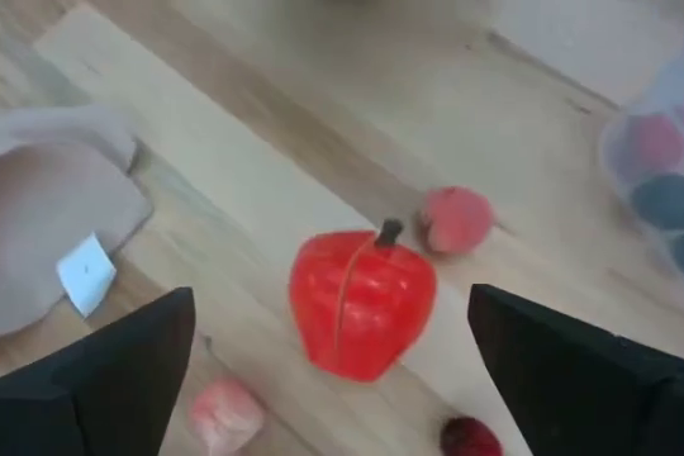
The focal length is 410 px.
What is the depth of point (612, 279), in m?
0.192
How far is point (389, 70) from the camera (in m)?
0.230
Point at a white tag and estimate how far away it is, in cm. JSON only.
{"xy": [88, 274], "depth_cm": 20.3}
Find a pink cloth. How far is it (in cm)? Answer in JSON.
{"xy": [1, 202], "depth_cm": 21.4}
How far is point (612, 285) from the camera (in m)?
0.191
